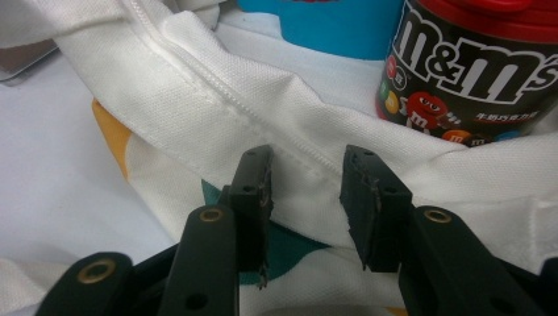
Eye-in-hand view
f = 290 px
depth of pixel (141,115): 8.9 centimetres
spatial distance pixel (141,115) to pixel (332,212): 6.8 centimetres
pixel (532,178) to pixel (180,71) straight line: 11.3 centimetres
